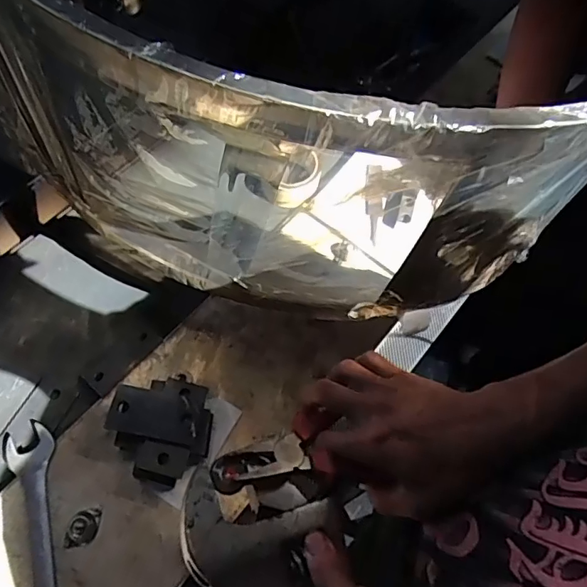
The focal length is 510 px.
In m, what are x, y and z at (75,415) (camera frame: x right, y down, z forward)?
(-0.260, 0.144, 0.592)

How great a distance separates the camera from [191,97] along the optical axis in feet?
1.023

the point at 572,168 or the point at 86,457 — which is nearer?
the point at 572,168

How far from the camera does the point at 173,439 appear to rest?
0.536 meters

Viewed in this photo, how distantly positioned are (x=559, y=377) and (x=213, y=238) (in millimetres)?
306

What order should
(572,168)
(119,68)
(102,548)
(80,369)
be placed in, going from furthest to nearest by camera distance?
(80,369) > (102,548) > (572,168) > (119,68)

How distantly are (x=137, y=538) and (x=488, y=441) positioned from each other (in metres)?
0.382

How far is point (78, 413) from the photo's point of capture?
23.39 inches

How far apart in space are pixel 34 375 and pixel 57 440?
0.096 m

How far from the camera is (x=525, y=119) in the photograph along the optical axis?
32.1 cm

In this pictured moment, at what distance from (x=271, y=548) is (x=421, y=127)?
29.1 cm

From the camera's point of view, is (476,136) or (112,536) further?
(112,536)

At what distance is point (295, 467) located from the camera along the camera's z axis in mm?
381

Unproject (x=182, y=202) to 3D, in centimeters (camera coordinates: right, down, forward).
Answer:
(-9.7, -8.0, 42.9)

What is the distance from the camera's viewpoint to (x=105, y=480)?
55.8 centimetres

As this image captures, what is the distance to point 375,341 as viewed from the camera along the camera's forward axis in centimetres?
66.3

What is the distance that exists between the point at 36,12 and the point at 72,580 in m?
0.520

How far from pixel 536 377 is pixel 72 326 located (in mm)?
535

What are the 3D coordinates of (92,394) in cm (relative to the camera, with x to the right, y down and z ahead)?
(-24.5, 12.2, 60.4)

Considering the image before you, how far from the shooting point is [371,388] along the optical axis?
0.406 m

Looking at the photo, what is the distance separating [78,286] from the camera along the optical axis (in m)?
0.668

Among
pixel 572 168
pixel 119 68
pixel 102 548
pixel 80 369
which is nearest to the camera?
pixel 119 68
